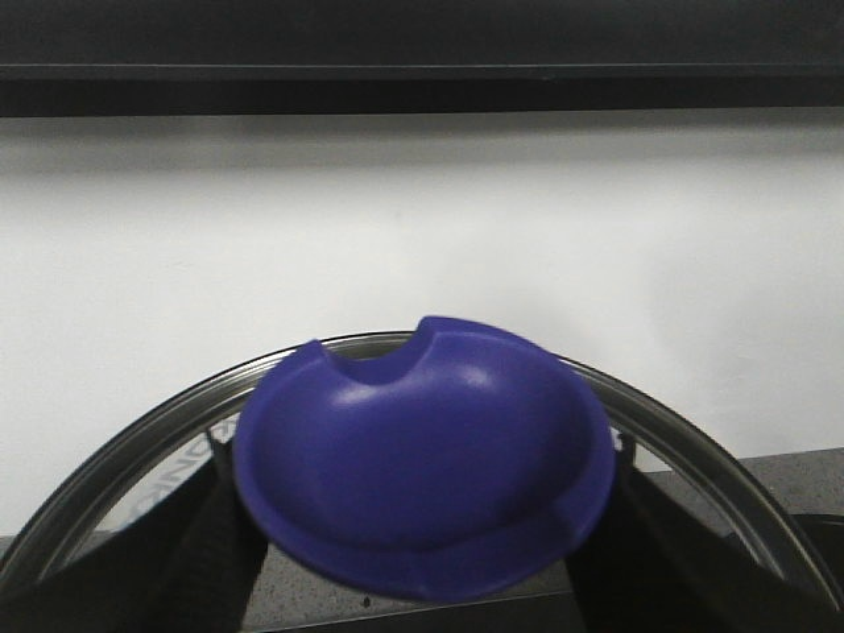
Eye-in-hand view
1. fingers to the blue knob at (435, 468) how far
roughly 0.012 m
